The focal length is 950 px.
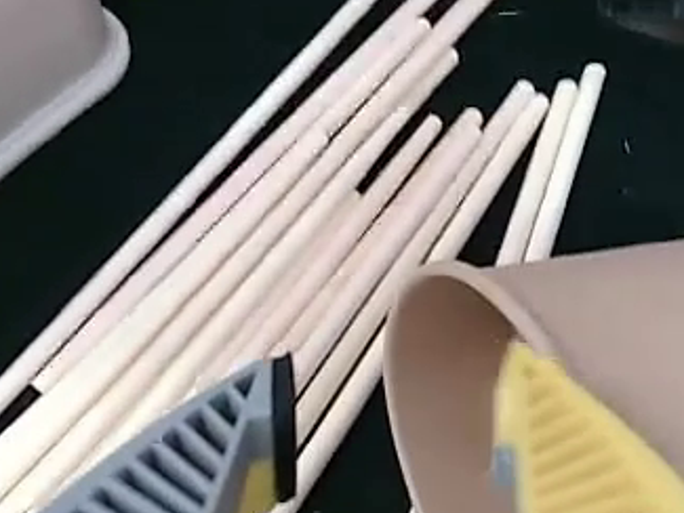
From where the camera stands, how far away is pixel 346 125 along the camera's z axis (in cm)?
24.3

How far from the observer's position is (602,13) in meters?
0.260

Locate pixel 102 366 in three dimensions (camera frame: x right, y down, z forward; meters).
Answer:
(-0.052, 0.024, 0.209)

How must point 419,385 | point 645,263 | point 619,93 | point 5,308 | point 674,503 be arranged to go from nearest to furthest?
1. point 674,503
2. point 645,263
3. point 419,385
4. point 5,308
5. point 619,93

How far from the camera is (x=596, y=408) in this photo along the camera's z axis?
0.382ft

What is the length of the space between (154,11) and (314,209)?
81 millimetres

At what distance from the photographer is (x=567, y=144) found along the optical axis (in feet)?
0.779

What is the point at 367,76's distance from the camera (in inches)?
9.67

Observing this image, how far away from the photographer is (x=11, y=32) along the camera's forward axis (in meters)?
0.213

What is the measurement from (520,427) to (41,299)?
0.453 feet

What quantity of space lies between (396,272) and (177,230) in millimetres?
53

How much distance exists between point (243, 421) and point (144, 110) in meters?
0.152

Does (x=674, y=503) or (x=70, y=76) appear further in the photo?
(x=70, y=76)

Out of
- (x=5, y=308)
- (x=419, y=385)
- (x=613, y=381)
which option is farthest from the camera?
(x=5, y=308)

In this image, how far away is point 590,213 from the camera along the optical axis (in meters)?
0.231

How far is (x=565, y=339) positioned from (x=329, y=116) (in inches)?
4.69

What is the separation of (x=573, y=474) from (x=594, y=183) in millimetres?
140

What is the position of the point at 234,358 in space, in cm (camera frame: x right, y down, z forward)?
(-2.4, 2.2, 21.0)

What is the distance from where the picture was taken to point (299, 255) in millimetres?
223

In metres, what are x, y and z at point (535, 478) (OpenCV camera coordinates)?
(0.021, 0.025, 0.107)

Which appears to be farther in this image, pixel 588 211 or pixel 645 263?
pixel 588 211

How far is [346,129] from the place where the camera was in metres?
0.238

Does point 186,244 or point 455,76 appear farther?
point 455,76
